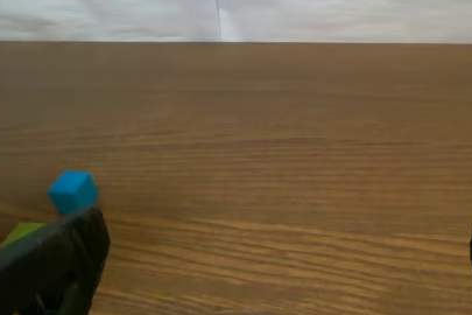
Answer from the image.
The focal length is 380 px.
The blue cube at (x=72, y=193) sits 29.9 centimeters from the gripper's fingertips.
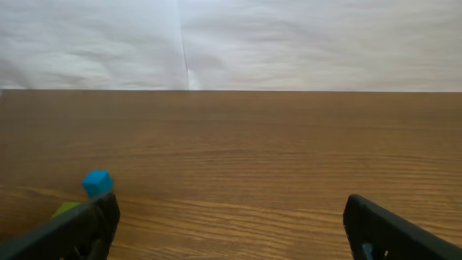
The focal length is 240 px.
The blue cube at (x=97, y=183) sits 29.9 centimeters from the gripper's fingertips.
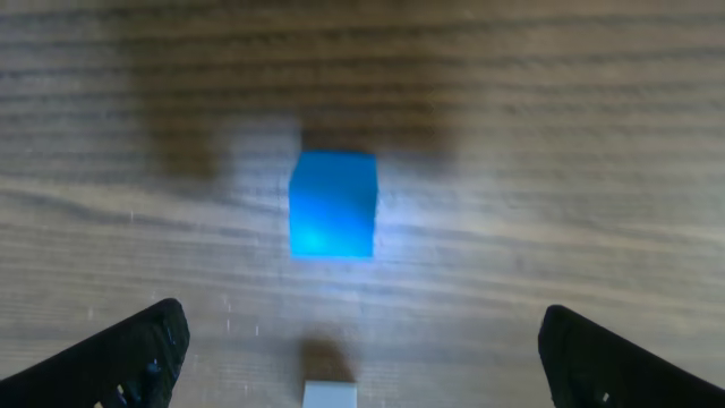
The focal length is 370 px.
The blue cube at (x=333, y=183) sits 4.0 centimeters from the gripper's fingertips.
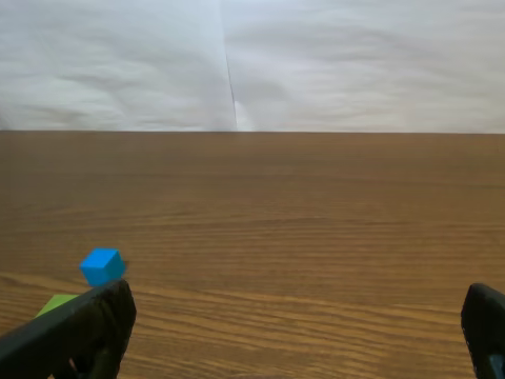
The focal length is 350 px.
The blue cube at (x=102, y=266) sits 29.9 centimeters from the gripper's fingertips.
